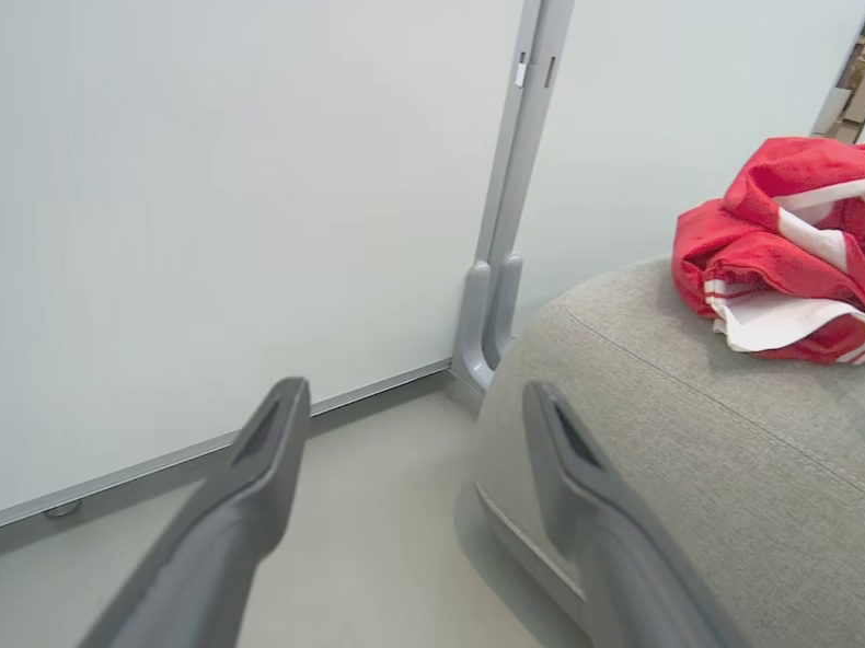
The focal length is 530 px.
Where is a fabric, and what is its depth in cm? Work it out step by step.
Position in the image: (825, 266)
Edge pixels: (817, 361), (840, 142)
Size in pixels = √((840 - 817)² + (361 - 142)²) = 220 px
Real size ≈ 15.5 cm
Distance from the camera = focal length · real size / size in pixels = 530 · 15.5 / 220 = 37.3 cm
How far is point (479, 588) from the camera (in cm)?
58.9
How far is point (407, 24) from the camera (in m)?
0.51
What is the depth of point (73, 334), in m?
0.47
